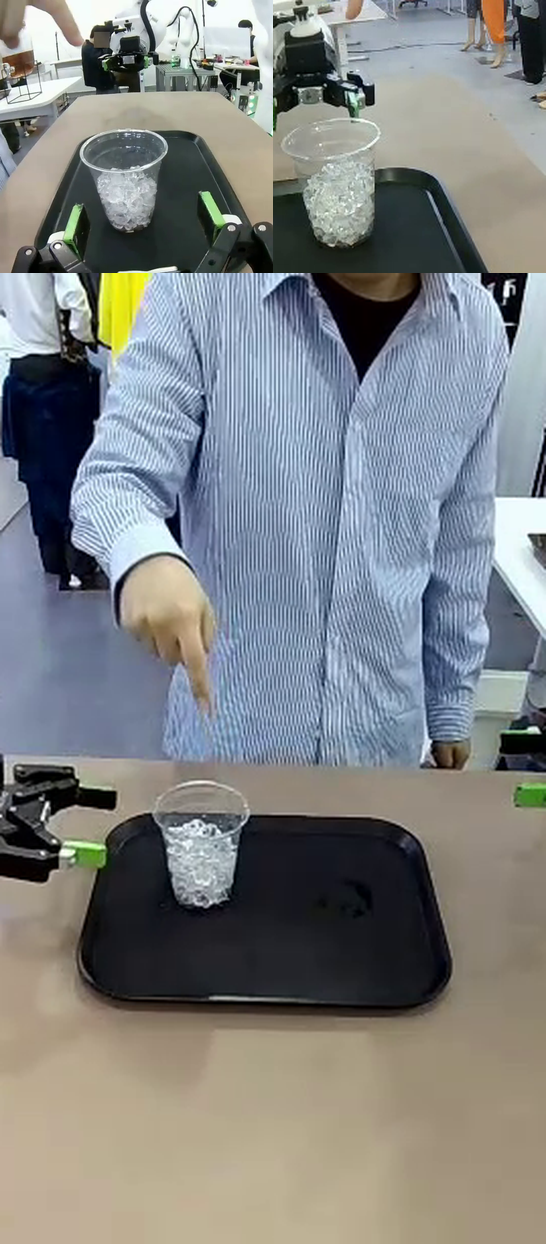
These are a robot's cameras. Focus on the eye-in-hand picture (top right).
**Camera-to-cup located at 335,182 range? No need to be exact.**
39 cm.

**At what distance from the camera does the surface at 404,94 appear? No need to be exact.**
87 cm.

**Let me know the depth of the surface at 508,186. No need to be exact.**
52 cm.

